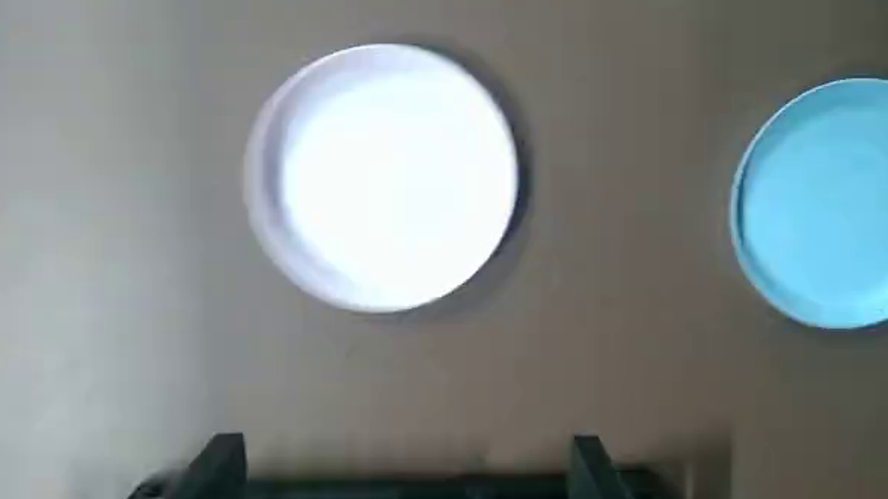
Vertical direction from the tool axis to the light blue plate located at (828, 184) in wrist view: up
Vertical direction from the tool axis to the white plate located at (383, 165) in wrist view: up
L/R of the light blue plate located at (828, 184) w.r.t. gripper: right
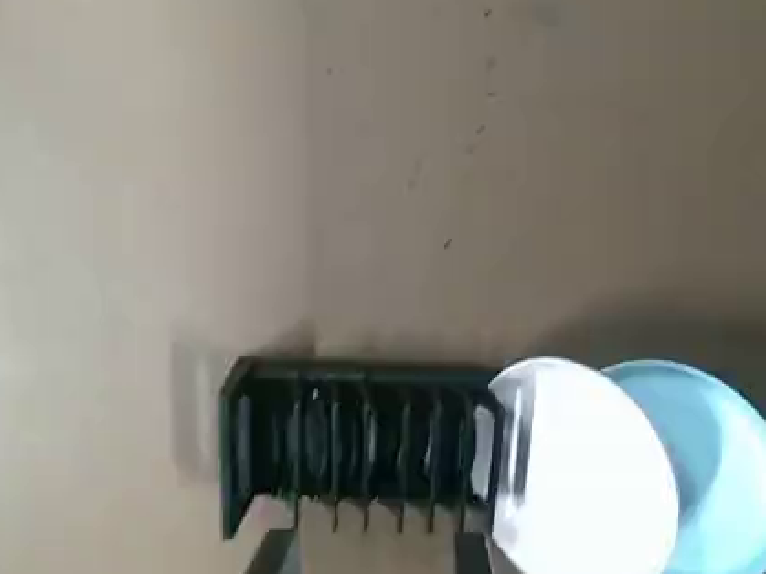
L/R of the light blue cup located at (730, 463) w.r.t. gripper: right
